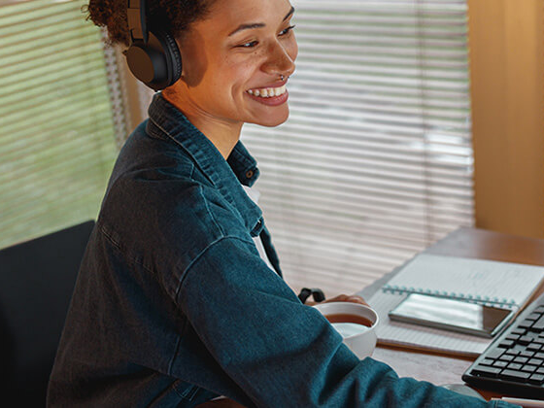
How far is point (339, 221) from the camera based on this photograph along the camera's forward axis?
2.51 meters

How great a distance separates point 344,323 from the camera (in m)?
1.22

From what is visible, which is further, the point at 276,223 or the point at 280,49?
the point at 276,223

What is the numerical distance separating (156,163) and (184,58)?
5.3 inches

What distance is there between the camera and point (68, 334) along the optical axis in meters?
1.17

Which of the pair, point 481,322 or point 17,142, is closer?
point 481,322

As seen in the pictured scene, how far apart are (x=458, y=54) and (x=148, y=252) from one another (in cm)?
128

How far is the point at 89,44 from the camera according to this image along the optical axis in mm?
2562

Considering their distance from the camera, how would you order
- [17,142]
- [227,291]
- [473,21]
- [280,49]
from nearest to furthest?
[227,291]
[280,49]
[473,21]
[17,142]

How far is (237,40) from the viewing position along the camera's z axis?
1089 millimetres

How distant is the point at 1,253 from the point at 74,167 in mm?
1137

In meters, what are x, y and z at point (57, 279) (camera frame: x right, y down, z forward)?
(-0.35, 0.12, 1.55)

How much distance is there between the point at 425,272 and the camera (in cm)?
152

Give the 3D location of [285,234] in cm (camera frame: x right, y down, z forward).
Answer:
(4, 9, 265)

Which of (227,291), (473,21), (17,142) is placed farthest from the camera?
(17,142)

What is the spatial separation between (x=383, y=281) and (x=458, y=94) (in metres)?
0.78

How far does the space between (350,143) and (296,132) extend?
0.18m

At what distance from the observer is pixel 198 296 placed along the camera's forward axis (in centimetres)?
96

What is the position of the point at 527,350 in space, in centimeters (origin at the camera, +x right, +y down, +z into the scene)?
(33, 19, 117)

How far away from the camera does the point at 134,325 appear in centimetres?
105

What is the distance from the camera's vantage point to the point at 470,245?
1.65 metres

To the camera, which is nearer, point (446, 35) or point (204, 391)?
point (204, 391)

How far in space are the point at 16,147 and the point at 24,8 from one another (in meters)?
0.35
